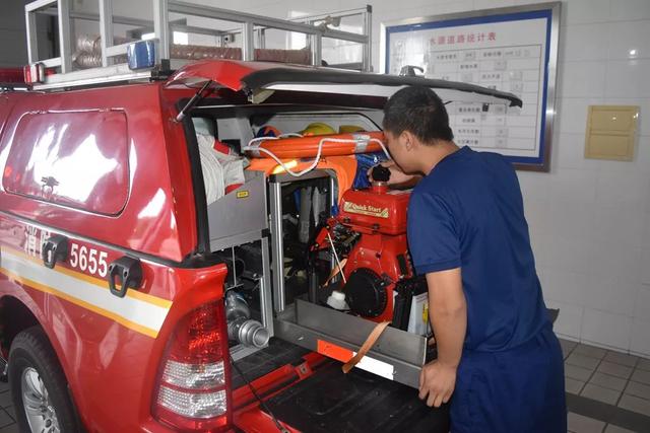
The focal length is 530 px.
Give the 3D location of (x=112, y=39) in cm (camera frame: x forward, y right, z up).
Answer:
(232, -93, 77)

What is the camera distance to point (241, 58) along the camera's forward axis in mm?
3150

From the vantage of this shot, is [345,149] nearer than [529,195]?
Yes

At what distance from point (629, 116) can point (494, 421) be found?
10.1ft

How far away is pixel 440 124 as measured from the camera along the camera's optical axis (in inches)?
77.5

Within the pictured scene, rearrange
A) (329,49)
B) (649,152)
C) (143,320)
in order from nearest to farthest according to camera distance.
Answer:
(143,320)
(649,152)
(329,49)

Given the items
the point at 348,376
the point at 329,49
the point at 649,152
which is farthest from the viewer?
the point at 329,49

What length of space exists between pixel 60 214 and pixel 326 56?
450 cm

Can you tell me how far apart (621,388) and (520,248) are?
2.53 meters

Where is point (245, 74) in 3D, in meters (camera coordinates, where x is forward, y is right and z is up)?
(1.59, -0.24, 0.42)

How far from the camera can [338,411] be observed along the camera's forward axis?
199 centimetres

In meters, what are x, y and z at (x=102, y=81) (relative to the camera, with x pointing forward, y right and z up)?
(2.15, -0.90, 0.55)

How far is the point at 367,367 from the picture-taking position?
216 cm

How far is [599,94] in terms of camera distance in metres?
4.19

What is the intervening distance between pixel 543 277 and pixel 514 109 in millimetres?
1482

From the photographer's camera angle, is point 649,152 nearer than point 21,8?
Yes

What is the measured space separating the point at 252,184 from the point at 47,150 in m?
0.92

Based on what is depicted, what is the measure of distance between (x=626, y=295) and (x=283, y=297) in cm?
312

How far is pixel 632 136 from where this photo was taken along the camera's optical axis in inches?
160

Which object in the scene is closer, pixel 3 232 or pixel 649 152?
pixel 3 232

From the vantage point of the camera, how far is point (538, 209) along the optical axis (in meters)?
4.57

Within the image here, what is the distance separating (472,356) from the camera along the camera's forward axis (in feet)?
6.57

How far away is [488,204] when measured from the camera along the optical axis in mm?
1894
